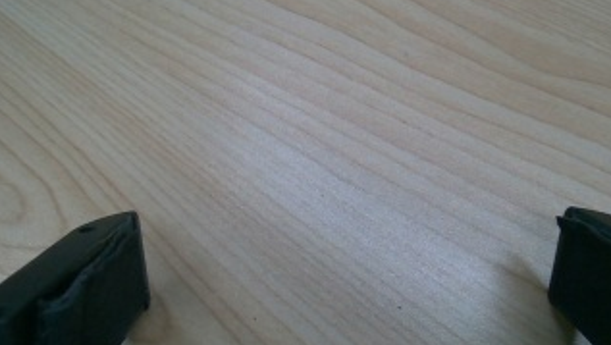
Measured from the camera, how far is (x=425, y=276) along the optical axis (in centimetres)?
9.9

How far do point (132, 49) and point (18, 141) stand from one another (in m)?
0.043

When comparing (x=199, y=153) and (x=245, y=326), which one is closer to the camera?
(x=245, y=326)

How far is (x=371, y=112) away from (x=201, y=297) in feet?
0.225

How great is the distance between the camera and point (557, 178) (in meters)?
0.112

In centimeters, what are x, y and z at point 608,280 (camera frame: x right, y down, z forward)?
(5.2, 1.8, 6.9)

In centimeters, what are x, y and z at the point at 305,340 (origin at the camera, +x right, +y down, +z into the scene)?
(0.0, 3.8, 9.2)

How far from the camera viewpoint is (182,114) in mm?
122

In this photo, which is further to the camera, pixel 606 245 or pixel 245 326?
pixel 245 326

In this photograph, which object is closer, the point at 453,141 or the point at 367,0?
the point at 453,141

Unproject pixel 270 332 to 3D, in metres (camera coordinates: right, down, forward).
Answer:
(-0.008, 0.036, 0.093)

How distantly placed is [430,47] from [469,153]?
0.040 metres

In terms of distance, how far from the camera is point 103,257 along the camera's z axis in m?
0.068

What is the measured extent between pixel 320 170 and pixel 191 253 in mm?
39

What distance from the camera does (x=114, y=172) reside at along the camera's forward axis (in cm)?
11.3

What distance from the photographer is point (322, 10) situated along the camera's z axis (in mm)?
143

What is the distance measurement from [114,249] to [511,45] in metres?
0.129

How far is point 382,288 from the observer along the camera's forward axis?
3.84 inches

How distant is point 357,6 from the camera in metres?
0.143

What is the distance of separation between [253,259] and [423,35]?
90mm

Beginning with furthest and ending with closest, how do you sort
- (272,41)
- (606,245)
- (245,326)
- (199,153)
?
(272,41) → (199,153) → (245,326) → (606,245)

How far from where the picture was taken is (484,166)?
114mm

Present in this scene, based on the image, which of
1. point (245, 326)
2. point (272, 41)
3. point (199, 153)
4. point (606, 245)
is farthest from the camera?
point (272, 41)
